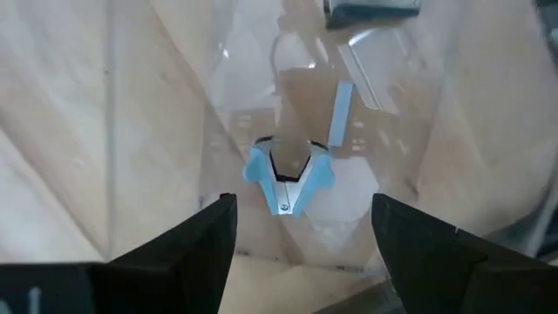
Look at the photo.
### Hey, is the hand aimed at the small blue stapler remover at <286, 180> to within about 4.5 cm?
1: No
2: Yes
2: Yes

